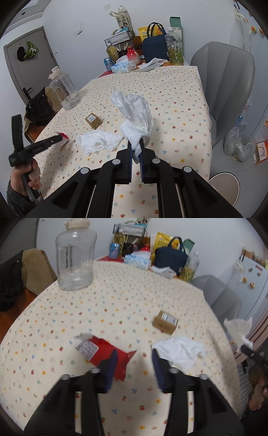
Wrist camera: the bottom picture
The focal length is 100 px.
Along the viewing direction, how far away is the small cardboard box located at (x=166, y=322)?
roughly 19.9 cm
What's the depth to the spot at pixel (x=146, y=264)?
roughly 46.3 cm
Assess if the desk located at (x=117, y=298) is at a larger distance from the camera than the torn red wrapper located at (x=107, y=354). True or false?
true
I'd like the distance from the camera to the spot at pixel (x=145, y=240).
roughly 65.9 cm
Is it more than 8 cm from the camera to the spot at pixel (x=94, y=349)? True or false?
true
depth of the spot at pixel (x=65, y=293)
roughly 23.3 cm
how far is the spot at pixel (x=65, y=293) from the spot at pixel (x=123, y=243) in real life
roughly 63.6 cm
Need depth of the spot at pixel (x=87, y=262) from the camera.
roughly 23.0 cm
